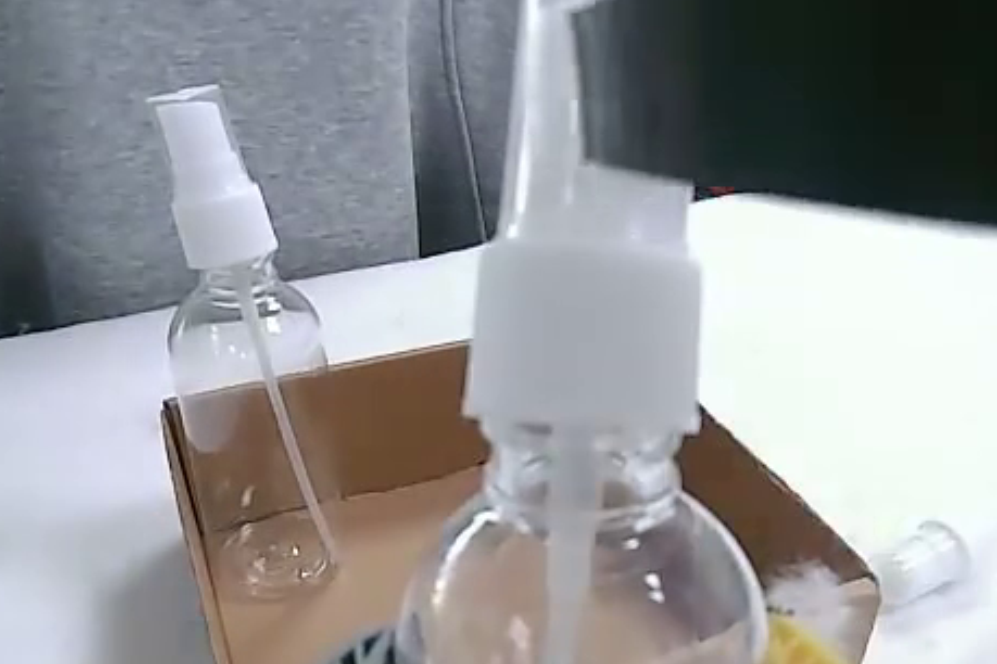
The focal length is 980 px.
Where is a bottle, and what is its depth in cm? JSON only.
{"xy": [248, 328], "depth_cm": 25.6}
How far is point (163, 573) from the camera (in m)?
0.315
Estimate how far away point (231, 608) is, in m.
0.301
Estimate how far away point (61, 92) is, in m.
0.401
